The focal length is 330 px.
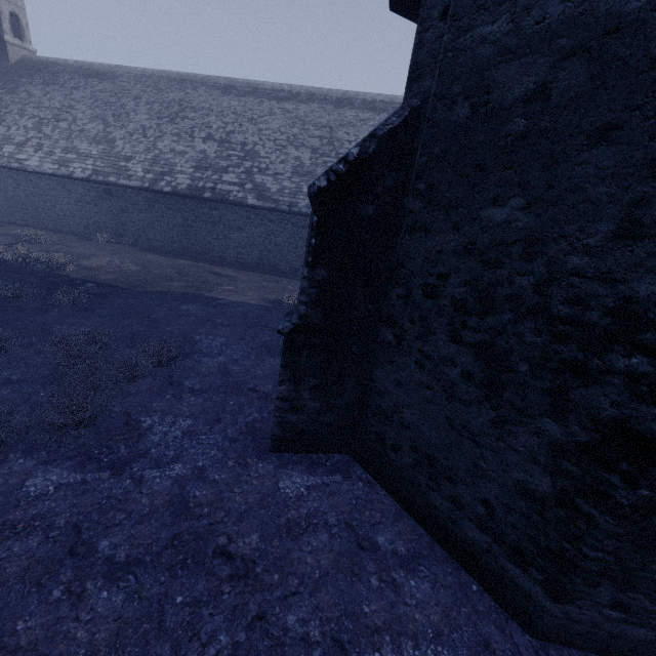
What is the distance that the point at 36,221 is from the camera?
58.3 ft

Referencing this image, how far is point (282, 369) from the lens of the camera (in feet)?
15.7

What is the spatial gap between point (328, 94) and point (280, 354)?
17.0 meters

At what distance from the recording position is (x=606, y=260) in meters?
2.57

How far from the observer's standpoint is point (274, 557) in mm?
3916

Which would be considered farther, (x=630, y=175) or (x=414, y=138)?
(x=414, y=138)

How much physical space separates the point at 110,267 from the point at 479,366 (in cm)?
1443

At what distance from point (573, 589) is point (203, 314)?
9801 mm

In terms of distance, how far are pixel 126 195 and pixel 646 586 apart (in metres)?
20.5

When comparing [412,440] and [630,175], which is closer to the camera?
[630,175]

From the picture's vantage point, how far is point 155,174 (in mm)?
16047

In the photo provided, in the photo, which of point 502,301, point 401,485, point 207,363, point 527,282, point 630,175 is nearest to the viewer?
point 630,175

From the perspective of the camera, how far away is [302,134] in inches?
675

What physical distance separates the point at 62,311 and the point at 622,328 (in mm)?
11634

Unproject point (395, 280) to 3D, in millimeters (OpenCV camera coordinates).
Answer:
(867, -615, 4234)

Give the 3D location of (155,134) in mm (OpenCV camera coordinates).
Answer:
(-9083, -10161, 17250)

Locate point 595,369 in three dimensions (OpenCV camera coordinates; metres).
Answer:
(2.22, 0.35, 2.73)

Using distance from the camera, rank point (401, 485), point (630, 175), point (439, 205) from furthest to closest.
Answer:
point (401, 485) → point (439, 205) → point (630, 175)

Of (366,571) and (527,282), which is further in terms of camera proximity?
(366,571)

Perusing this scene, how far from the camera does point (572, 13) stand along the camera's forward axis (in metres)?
2.51

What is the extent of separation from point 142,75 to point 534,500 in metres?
27.1

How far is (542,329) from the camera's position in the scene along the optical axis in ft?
9.80

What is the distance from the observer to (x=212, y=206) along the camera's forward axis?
15.6 meters
